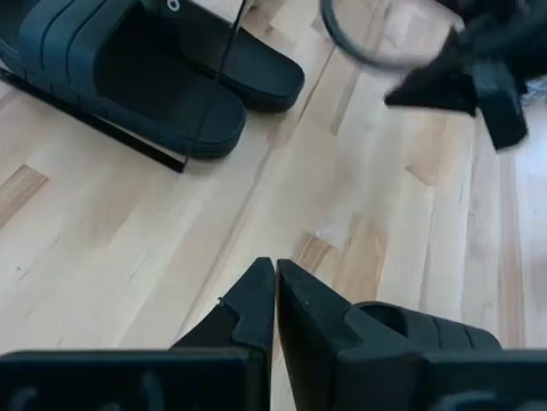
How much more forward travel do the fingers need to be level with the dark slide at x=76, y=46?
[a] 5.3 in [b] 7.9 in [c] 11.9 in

b

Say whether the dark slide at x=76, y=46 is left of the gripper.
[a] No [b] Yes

b

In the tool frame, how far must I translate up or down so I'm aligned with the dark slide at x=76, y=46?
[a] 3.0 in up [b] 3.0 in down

a

